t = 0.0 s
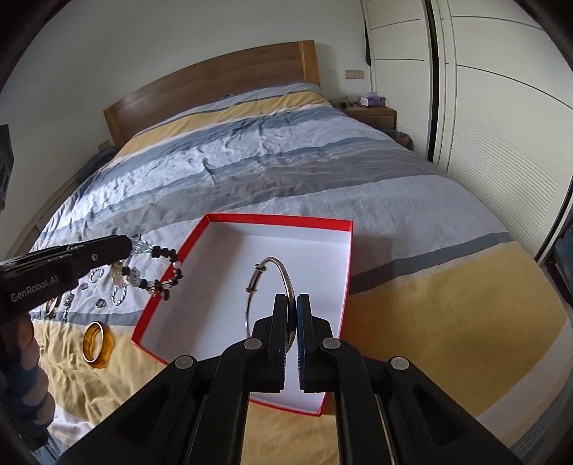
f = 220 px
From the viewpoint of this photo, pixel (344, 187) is 368 millimeters away.
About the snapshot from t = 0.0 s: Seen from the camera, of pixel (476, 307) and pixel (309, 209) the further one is pixel (309, 209).
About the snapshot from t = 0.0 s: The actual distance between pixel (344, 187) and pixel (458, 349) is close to 304 millimeters.
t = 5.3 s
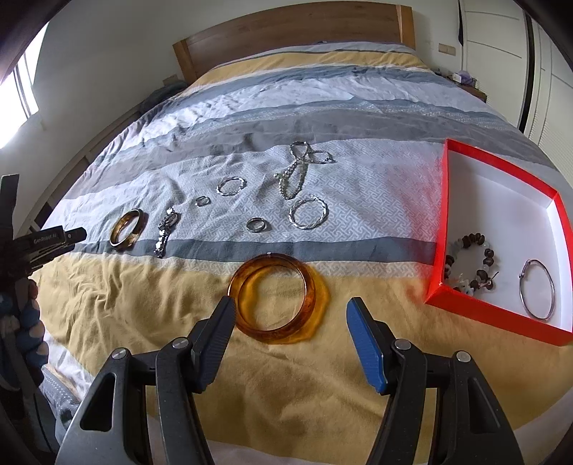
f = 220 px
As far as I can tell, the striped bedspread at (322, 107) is 419 millimeters from the camera.
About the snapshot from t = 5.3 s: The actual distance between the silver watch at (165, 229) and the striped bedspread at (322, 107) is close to 402 millimeters.
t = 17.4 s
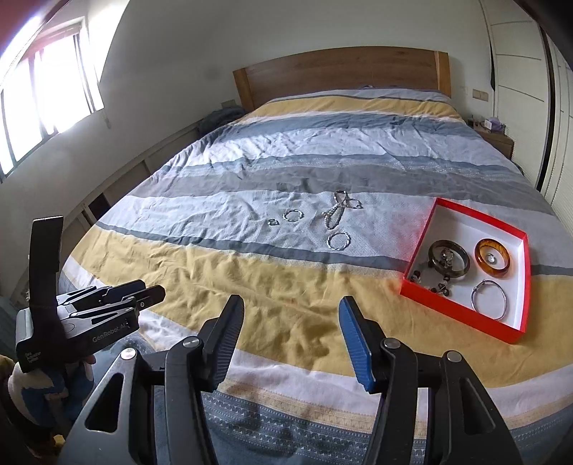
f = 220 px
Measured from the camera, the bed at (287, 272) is 347 millimeters away.
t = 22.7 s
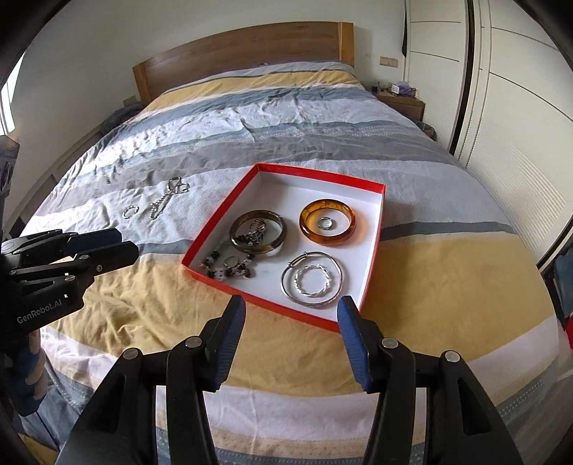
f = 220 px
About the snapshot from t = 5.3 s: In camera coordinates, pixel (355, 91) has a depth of 486 millimeters.
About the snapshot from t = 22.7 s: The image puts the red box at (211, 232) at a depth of 280 millimeters.
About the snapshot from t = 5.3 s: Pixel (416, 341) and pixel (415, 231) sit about 101 millimeters from each other.
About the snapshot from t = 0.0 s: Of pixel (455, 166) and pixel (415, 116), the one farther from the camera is pixel (415, 116).
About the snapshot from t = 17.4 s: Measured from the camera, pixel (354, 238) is 369 millimeters away.
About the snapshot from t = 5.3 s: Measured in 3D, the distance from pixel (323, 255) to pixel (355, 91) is 544 millimeters.
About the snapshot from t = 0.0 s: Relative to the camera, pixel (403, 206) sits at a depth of 312 millimeters.
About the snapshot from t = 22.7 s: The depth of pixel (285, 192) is 342 millimeters.
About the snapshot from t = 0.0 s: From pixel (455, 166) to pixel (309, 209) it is 1138 millimeters.
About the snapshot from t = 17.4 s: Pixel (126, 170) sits 1260 millimeters from the camera.
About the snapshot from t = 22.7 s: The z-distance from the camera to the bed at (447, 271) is 225 millimeters.
